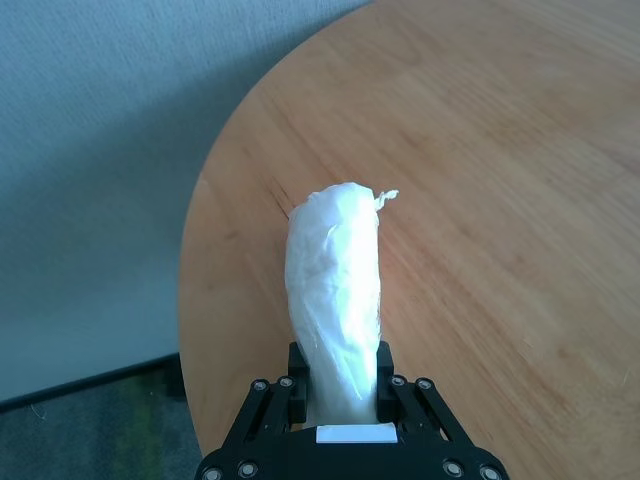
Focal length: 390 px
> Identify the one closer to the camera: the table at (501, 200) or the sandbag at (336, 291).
The sandbag
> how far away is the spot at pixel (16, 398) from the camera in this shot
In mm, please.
920 mm
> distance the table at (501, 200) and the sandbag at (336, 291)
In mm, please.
138 mm
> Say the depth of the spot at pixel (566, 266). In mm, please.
208 mm
